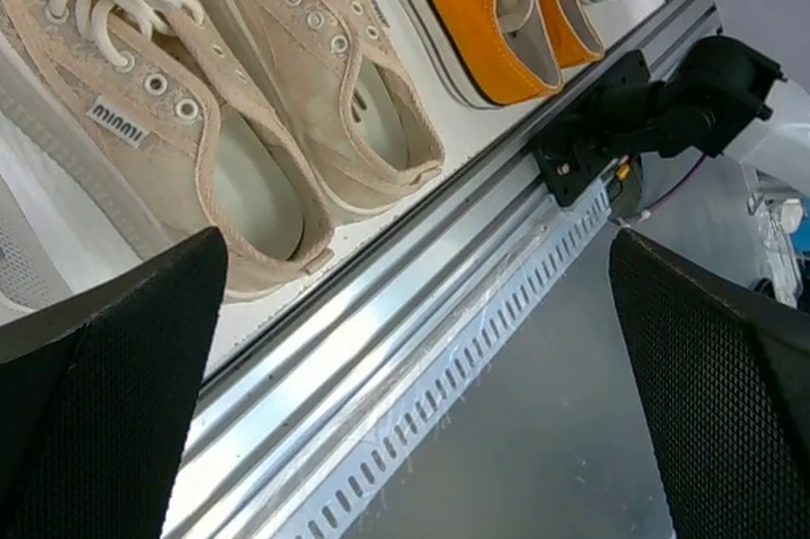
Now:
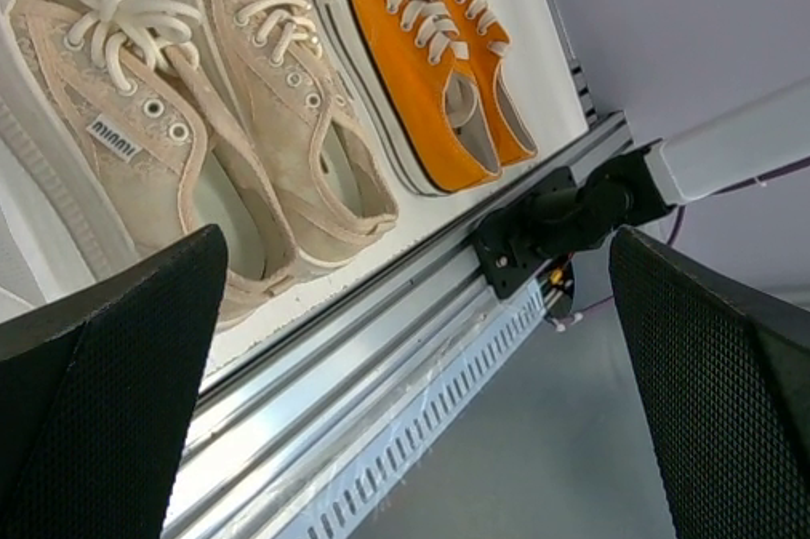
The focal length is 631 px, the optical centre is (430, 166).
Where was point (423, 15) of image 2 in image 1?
out of view
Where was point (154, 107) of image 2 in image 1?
[156, 83]
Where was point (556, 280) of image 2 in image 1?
[623, 175]
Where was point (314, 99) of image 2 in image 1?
[340, 42]
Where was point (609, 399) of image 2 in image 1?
hidden
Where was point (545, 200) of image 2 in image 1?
[612, 98]
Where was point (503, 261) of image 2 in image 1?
[565, 168]
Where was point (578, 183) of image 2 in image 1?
[651, 70]
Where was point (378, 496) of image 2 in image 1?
[438, 414]
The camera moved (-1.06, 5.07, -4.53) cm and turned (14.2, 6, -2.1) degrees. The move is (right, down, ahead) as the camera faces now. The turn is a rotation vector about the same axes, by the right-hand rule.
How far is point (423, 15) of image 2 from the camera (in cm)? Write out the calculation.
Same point in image 1: out of view, so can't triangulate
Depth by eye ~ 47.7 cm
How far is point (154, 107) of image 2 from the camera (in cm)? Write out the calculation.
Same point in image 1: (156, 83)
Lens distortion: small
Without the rotation = (156, 83) rotated by (-14.2, -6, 2.1) degrees = (75, 228)
Parallax in y = 228 - 107 = 121 px
Pixels from centre = 228 - 166 = 62 px
Depth = (focal length * move down - pixels from centre * move ahead) / parallax = (631 * 5.07 - 62 * (-4.53)) / 121 = (3199.17 - (-280.86)) / 121 = 3480.03 / 121 = 28.8 cm
